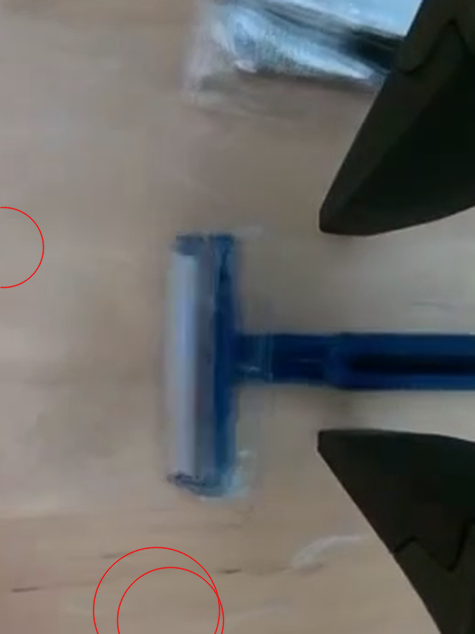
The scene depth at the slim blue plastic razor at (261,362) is 4.1 inches.
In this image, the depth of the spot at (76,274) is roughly 4.0 inches.
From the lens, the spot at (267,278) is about 4.2 inches away.
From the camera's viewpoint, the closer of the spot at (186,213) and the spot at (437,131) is the spot at (437,131).
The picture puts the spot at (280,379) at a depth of 4.2 inches.
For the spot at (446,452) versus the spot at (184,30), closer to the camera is the spot at (446,452).
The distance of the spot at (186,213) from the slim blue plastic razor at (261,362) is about 1.1 inches.
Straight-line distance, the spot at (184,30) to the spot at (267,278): 1.8 inches.
